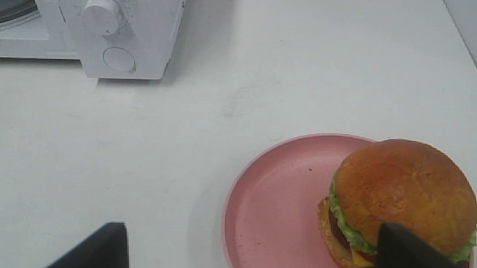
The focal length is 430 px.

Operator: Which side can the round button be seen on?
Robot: left
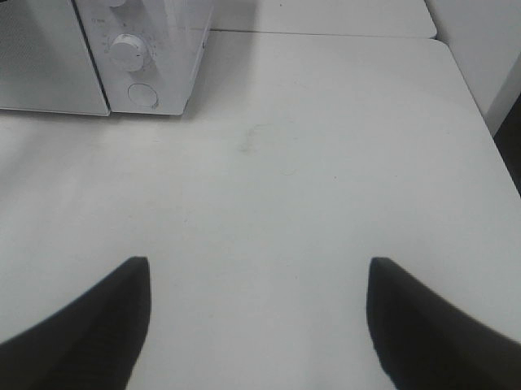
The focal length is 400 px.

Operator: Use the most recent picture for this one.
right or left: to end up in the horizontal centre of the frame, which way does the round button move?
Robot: right
